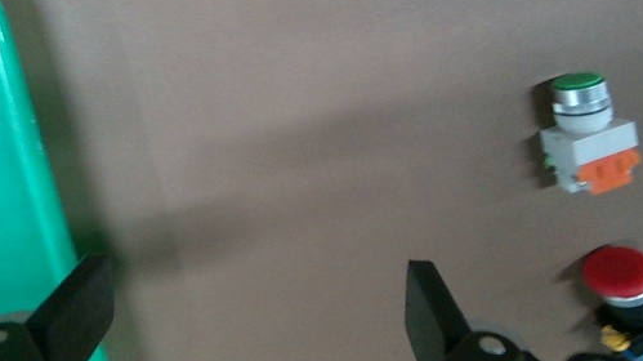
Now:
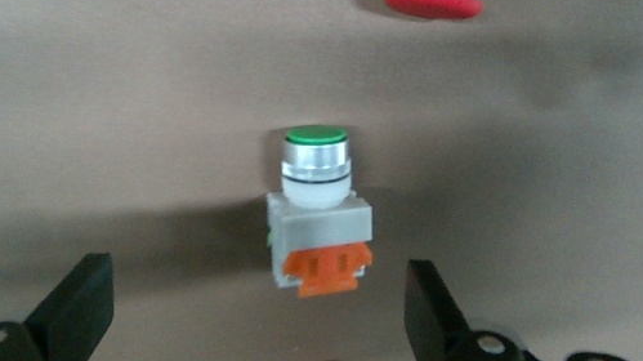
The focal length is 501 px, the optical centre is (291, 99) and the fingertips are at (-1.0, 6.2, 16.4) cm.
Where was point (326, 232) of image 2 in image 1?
[605, 146]
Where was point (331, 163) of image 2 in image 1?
[598, 98]
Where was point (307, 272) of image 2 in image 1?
[595, 177]
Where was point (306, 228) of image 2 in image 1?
[589, 147]
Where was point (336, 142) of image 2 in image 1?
[598, 83]
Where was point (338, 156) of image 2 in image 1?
[601, 92]
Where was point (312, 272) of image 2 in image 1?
[599, 176]
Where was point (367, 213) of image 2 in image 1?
[631, 127]
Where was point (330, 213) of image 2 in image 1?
[604, 132]
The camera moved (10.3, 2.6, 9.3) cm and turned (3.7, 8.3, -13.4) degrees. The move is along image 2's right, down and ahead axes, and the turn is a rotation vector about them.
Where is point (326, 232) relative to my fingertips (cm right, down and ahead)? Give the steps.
In image 1: (605, 146)
Lens distortion: small
With the camera's turn undone = (605, 146) rotated by (-3.7, -8.3, 13.4) degrees = (494, 233)
Shift in x = 494 − 326 = 168 px
Pixels from centre = 494 − 291 = 203 px
Depth = (focal length × move right − pixels from centre × move ahead) ÷ shift = (501 × 10.3 − 203 × 9.3) ÷ 168 = (5160.3 − 1887.9) ÷ 168 = 3272.4 ÷ 168 = 19.5 cm
Right of the camera = (x − centre x) × depth ÷ focal length = (326 − 291) × 19.5 ÷ 501 = 1.4 cm
Down from the camera = (y − centre y) × depth ÷ focal length = (232 − 99) × 19.5 ÷ 501 = 5.2 cm
Offset = (right, down, depth) − fingertips = (1.4, 5.2, 19.5) − (-1.0, 6.2, 16.4) = (2.4, -1.0, 3.1) cm
Between the fingers? no
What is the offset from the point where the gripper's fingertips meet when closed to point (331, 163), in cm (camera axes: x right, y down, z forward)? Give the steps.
In image 1: (598, 98)
Lens distortion: small
With the camera's turn undone = (598, 98) rotated by (-3.7, -8.3, 13.4) degrees = (497, 188)
Shift in x = 497 − 331 = 166 px
Pixels from centre = 497 − 291 = 206 px
Depth = (focal length × move right − pixels from centre × move ahead) ÷ shift = (501 × 10.3 − 206 × 9.3) ÷ 166 = (5160.3 − 1915.8) ÷ 166 = 3244.5 ÷ 166 = 19.5 cm
Right of the camera = (x − centre x) × depth ÷ focal length = (331 − 291) × 19.5 ÷ 501 = 1.6 cm
Down from the camera = (y − centre y) × depth ÷ focal length = (163 − 99) × 19.5 ÷ 501 = 2.5 cm
Offset = (right, down, depth) − fingertips = (1.6, 2.5, 19.5) − (-1.0, 6.2, 16.4) = (2.6, -3.7, 3.1) cm
Between the fingers? no
